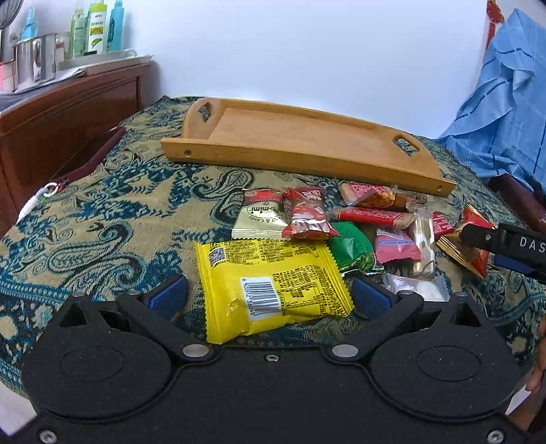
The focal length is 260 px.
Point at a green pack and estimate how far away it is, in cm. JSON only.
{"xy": [351, 249], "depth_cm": 16.6}
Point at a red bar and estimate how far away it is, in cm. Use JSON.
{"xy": [307, 214], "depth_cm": 17.4}
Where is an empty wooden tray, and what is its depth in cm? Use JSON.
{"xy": [307, 153], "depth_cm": 26.4}
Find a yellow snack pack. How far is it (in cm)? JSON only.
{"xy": [273, 283], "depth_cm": 14.6}
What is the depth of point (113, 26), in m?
0.430
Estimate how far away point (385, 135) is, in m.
0.446
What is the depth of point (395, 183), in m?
0.288
